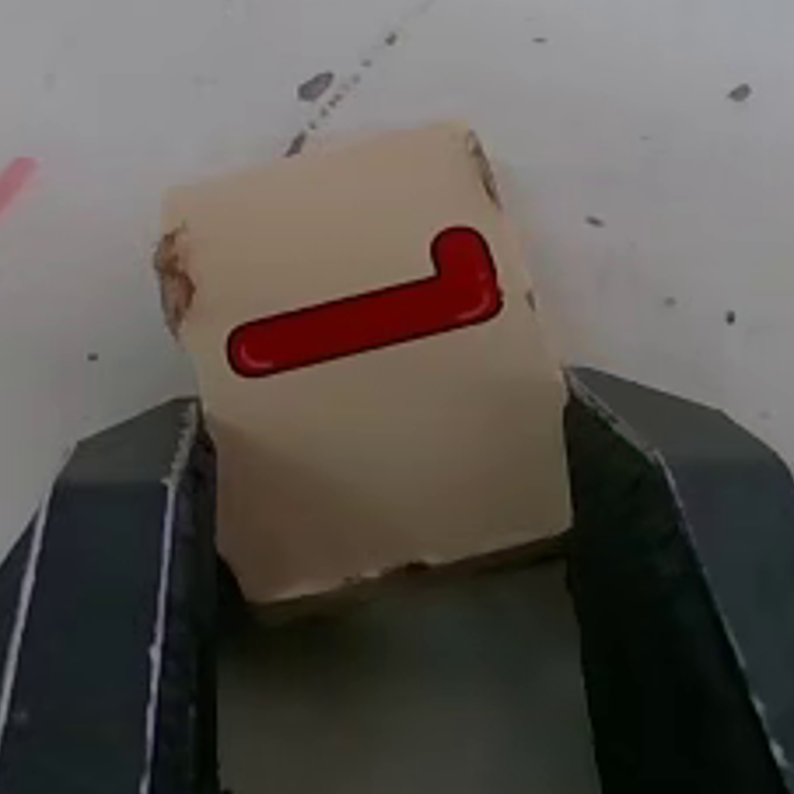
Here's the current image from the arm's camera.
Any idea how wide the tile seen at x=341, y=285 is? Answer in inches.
1.0 in
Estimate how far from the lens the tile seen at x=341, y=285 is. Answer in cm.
10.4 cm
